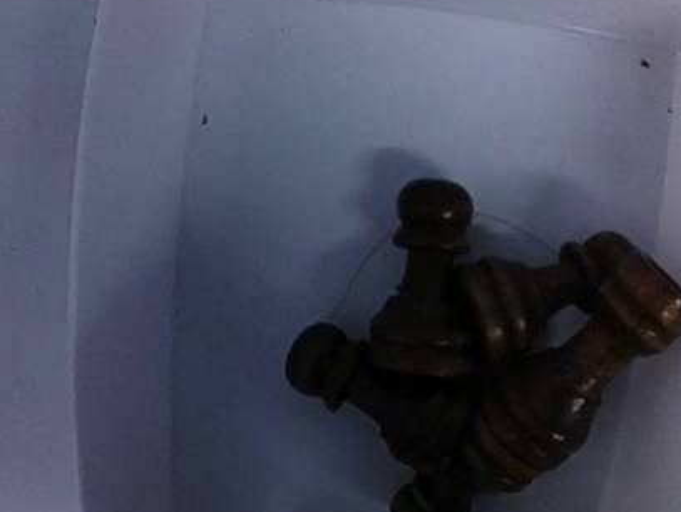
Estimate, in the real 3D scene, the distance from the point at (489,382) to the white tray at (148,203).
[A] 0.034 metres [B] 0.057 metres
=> [B] 0.057 metres
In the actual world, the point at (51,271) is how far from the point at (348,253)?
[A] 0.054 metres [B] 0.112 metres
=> [A] 0.054 metres
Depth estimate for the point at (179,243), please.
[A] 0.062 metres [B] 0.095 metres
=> [B] 0.095 metres
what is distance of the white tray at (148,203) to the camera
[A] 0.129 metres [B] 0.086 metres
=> [B] 0.086 metres
